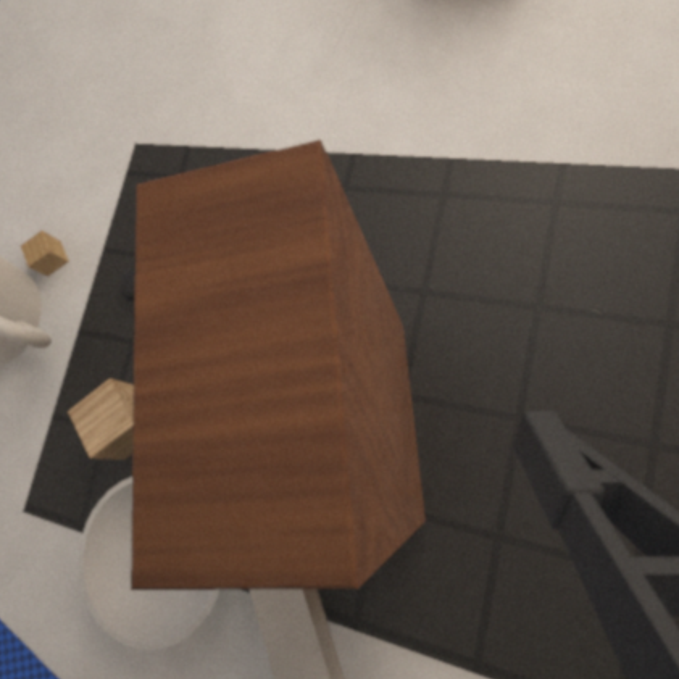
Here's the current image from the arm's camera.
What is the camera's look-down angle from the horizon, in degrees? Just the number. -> 71
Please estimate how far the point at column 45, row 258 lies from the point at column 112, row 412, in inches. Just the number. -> 5
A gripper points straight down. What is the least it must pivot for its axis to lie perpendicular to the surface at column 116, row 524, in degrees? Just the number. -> 44
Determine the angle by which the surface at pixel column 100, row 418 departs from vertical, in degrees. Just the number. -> 90
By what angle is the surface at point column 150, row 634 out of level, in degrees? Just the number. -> 56
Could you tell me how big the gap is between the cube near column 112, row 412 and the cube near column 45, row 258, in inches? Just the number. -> 4
